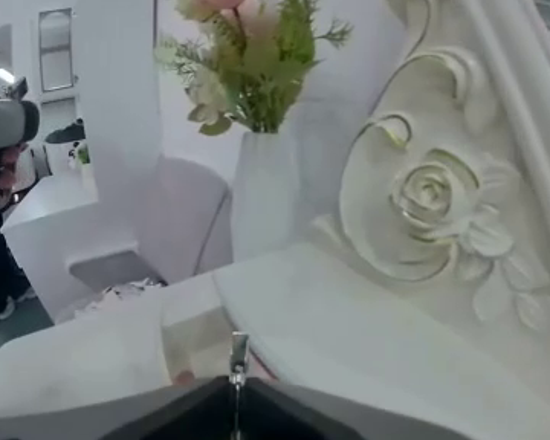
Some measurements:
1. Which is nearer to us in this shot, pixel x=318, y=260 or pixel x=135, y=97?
Pixel x=318, y=260.
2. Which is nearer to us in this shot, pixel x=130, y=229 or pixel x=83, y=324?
Pixel x=83, y=324.
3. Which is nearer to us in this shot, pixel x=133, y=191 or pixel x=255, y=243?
Pixel x=255, y=243.
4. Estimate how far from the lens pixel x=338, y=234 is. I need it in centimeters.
24.1 centimetres.
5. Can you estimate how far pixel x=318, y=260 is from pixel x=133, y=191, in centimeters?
74.1 centimetres.
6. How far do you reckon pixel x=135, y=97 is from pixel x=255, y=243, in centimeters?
73.5 centimetres.
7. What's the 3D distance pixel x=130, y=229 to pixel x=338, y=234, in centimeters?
78.0 centimetres.
